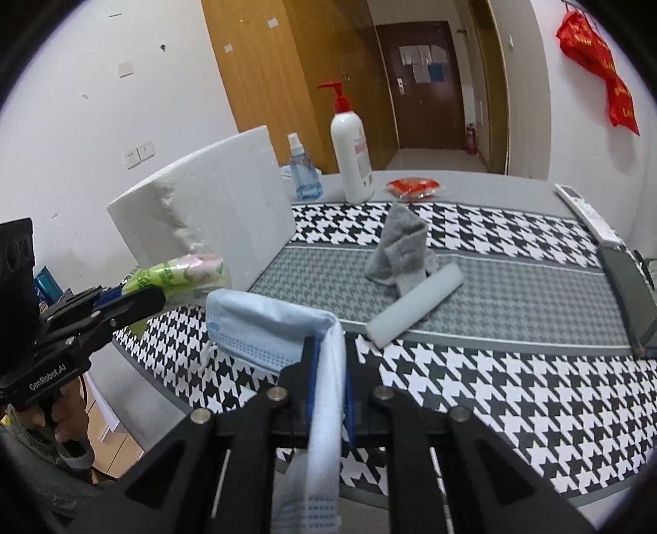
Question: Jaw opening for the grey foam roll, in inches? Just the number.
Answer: 0.9

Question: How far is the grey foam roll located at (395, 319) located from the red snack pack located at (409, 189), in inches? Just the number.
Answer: 9.4

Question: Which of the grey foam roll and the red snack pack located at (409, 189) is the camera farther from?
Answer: red snack pack

